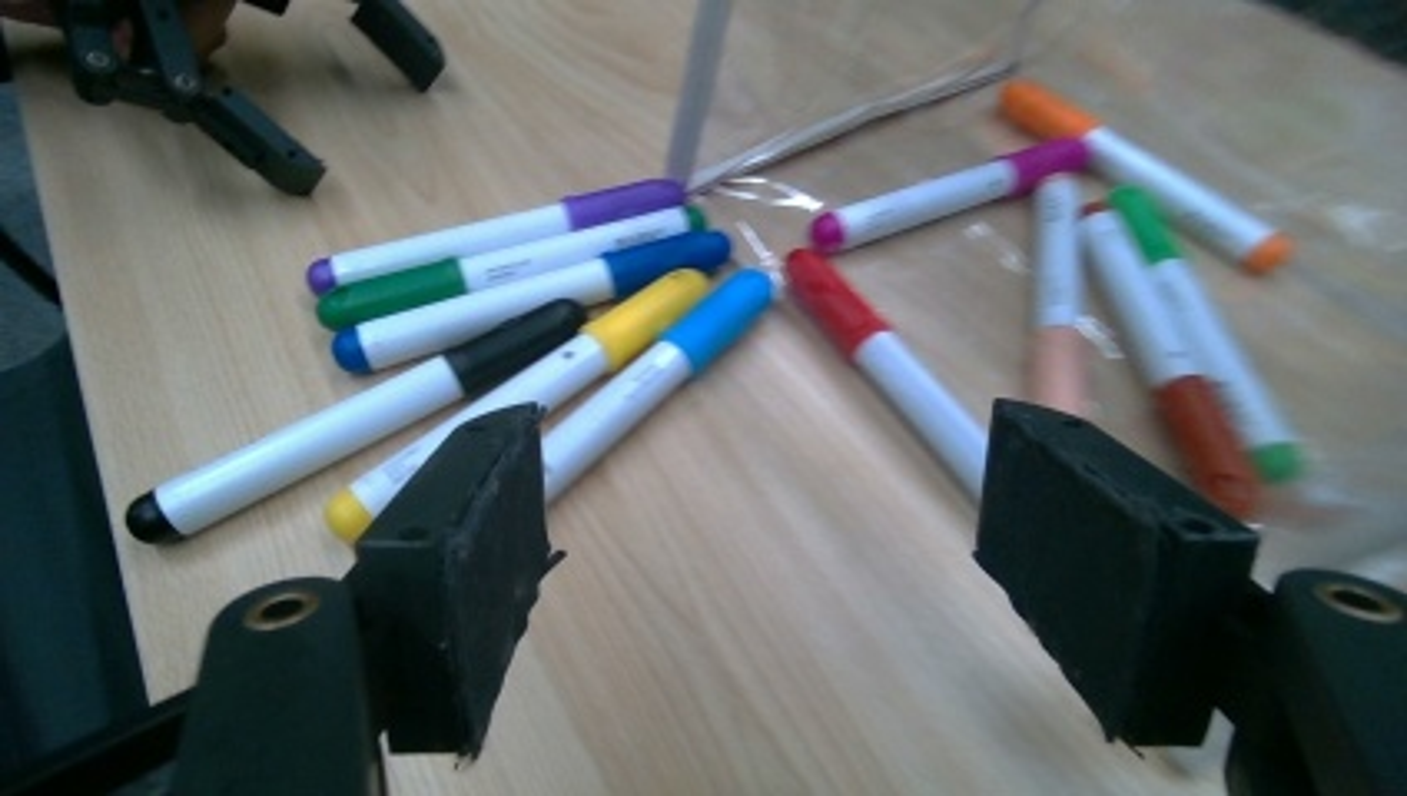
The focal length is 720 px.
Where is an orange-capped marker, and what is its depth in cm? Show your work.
Pixel: (1036, 107)
Edge pixels: (1003, 88), (1282, 262)
Apparent size = √((1282 - 1003)² + (262 - 88)²) = 329 px
True size ≈ 13.2 cm
Depth = focal length · true size / apparent size = 720 · 13.2 / 329 = 28.9 cm
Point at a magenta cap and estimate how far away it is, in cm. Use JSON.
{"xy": [1056, 157], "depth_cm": 29.3}
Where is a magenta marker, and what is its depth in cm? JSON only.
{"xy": [871, 220], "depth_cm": 26.8}
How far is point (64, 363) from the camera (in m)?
0.318
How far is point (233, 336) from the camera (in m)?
0.236
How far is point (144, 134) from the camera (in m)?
0.295
